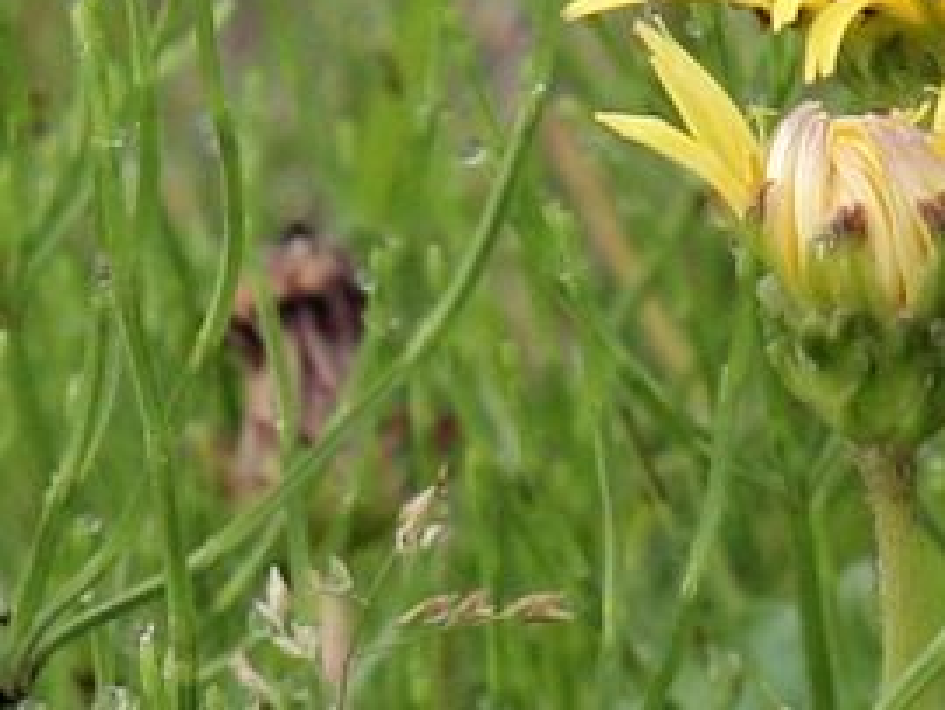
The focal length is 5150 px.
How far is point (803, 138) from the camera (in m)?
0.293
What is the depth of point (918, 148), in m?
0.290
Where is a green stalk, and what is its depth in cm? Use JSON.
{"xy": [201, 8], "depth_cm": 30.1}
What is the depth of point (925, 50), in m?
0.306
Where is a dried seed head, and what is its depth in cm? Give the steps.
Position in the image: (306, 337)
Endpoints: (257, 487), (327, 239)
Size in pixels = sqrt((327 - 257)^2 + (487 - 239)^2) = 258 px
Physical size: about 1.9 cm
Distance from the camera = focal length * physical size / size in pixels = 5150 * 1.9 / 258 = 37.9 cm
